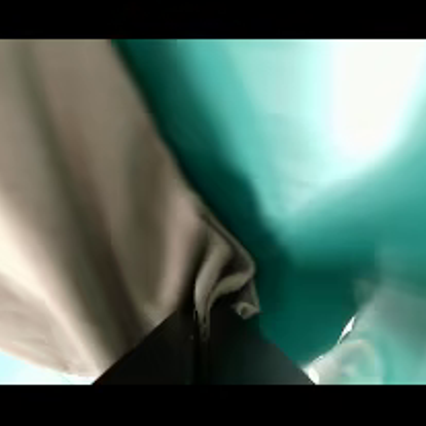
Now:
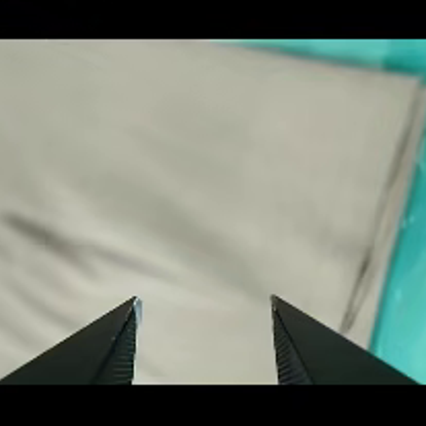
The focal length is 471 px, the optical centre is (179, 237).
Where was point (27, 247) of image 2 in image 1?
out of view
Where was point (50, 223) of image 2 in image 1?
out of view
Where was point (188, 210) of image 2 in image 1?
out of view
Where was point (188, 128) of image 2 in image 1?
out of view
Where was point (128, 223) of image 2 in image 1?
out of view
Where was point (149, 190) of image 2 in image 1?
out of view
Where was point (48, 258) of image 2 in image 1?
out of view
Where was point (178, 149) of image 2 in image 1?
out of view
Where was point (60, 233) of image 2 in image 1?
out of view
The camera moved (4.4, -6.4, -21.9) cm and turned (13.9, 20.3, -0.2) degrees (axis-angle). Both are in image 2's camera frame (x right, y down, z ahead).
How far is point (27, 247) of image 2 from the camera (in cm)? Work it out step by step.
Match in image 1: out of view, so can't triangulate
Depth by eye ≈ 35.9 cm
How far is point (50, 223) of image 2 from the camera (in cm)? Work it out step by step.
Match in image 1: out of view, so can't triangulate
Depth by eye ≈ 34.4 cm
